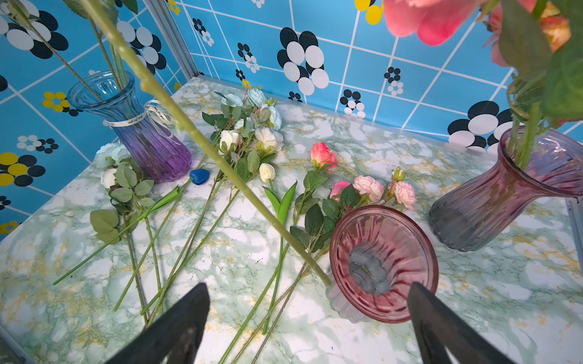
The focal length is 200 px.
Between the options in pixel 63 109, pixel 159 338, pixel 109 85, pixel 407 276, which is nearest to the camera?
pixel 159 338

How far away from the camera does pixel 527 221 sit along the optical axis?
424 millimetres

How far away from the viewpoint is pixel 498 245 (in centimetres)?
40.0

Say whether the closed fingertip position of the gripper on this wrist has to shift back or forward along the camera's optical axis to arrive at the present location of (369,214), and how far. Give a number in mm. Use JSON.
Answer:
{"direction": "forward", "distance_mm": 123}

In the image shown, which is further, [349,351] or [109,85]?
[109,85]

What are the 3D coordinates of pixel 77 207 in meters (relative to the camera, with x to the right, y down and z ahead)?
(-0.523, 0.064, 0.472)

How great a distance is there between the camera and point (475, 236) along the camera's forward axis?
1.122ft

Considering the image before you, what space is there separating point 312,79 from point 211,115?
1.025 feet

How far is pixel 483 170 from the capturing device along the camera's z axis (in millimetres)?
493

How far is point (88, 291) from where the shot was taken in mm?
379

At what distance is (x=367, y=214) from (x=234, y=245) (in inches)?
11.89

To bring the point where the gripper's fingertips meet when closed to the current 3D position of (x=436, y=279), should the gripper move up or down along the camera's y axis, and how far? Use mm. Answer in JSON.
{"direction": "down", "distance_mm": 32}

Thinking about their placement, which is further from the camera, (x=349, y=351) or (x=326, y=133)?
(x=326, y=133)

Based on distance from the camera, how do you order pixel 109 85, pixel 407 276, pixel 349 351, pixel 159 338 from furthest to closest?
pixel 109 85 → pixel 349 351 → pixel 407 276 → pixel 159 338

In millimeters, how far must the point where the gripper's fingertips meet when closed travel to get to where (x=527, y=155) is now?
293

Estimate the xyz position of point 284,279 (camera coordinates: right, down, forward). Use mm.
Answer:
(-35, 177, 382)

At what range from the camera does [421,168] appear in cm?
50.6

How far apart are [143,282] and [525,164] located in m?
0.61

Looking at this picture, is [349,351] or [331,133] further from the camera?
[331,133]

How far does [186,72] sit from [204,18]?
233 mm

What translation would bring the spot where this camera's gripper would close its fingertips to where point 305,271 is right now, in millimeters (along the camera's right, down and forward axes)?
(4, 113, 286)

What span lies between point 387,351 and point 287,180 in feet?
1.15

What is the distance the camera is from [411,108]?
548 mm

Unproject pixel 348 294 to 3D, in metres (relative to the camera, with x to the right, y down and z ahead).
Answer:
(0.040, 0.095, 0.179)

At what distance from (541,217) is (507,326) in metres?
0.24

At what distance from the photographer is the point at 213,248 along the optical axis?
41.4 centimetres

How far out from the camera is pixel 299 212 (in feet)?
1.48
